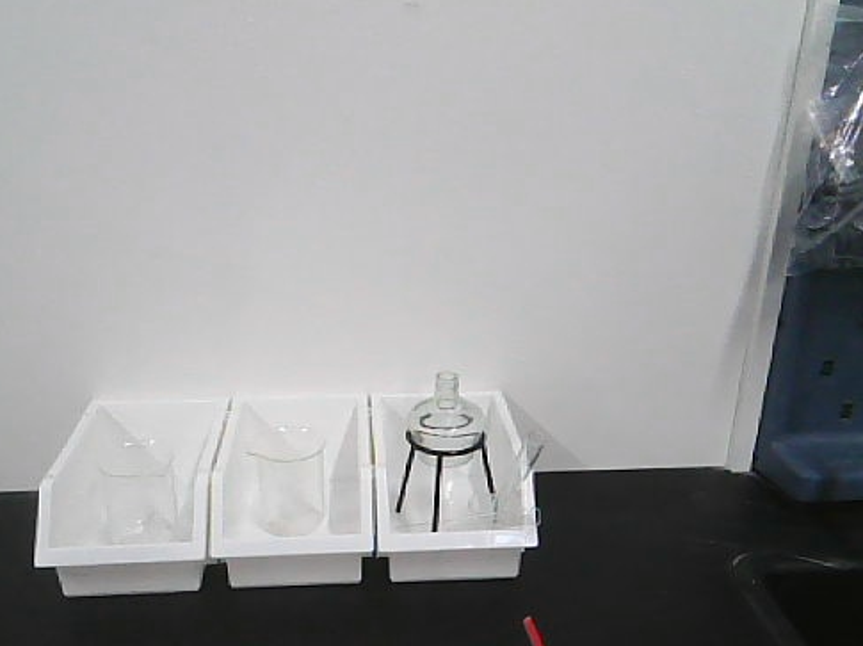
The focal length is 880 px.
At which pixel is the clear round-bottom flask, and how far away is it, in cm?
(447, 431), 89.5 cm
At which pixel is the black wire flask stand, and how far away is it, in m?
(436, 477), 1.037 m
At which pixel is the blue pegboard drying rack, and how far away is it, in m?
(835, 429), 1.060 m
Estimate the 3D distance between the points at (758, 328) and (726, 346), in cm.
4.0
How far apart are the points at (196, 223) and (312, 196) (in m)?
0.125
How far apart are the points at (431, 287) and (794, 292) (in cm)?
40.5
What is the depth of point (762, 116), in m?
0.928
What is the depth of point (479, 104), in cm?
89.7
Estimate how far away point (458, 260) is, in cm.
96.1
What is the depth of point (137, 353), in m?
0.978
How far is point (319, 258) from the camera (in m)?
0.950
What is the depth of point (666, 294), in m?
0.993
